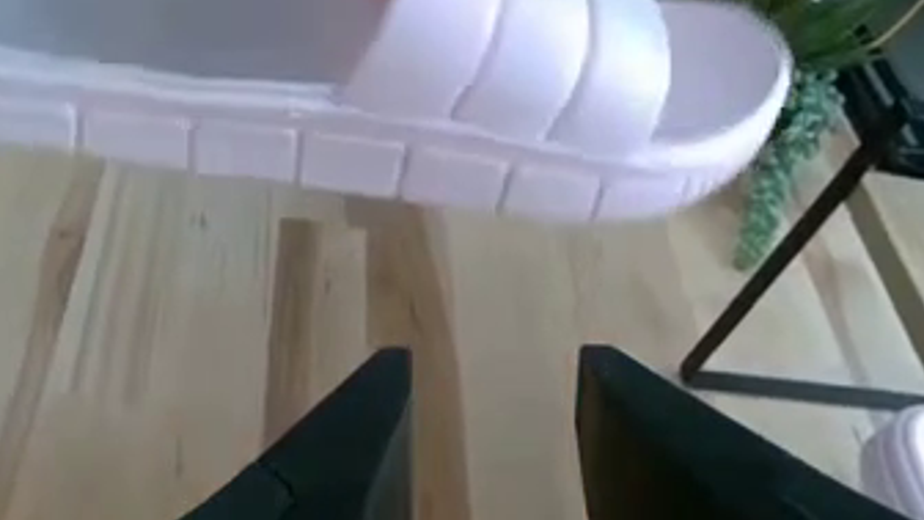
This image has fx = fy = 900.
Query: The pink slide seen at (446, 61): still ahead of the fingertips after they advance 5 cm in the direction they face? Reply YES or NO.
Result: YES
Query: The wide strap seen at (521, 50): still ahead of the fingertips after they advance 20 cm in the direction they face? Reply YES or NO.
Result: NO
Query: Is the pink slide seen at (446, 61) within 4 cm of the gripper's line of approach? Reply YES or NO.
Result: YES
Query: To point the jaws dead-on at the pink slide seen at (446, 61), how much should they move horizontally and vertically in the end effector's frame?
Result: 0.7 cm to the left and 2.4 cm up
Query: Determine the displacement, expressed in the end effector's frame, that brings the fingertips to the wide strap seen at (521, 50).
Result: 0.9 cm to the right, 2.5 cm up and 8.9 cm forward
